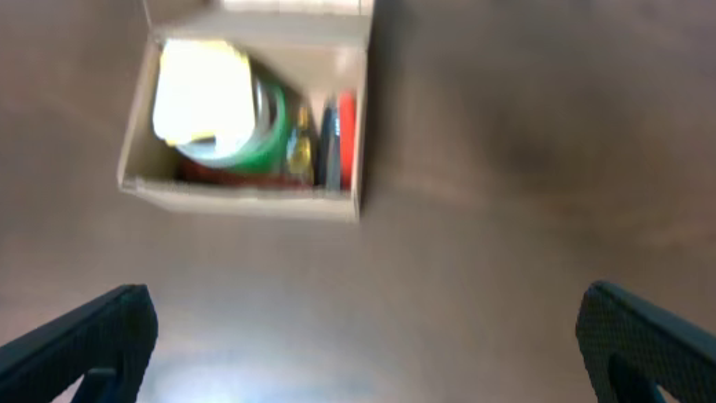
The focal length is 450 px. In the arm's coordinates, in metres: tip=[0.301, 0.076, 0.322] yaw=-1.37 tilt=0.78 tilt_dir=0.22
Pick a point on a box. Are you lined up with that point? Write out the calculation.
Box: at (292, 13)
Spot straight below the gripper: (371, 318)
Gap right in the picture ≈ -0.086 m
Gap up in the picture ≈ 0.318 m
Picture right, in the arm's axes = (cos(yaw), sin(yaw)) = (cos(-1.37), sin(-1.37)) = (0.199, -0.980)
Picture up, in the arm's axes = (-sin(yaw), cos(yaw)) = (0.980, 0.199)
Move = gap right * picture right + gap up * picture up = -0.086 * (0.199, -0.980) + 0.318 * (0.980, 0.199) = (0.295, 0.148) m
Target = tip + move = (0.301, 0.076) + (0.295, 0.148) = (0.596, 0.224) m
Length of the move = sqrt(0.295^2 + 0.148^2) = 0.330 m
Lined up (within 0.02 m)? 0.330 >= 0.02, so no
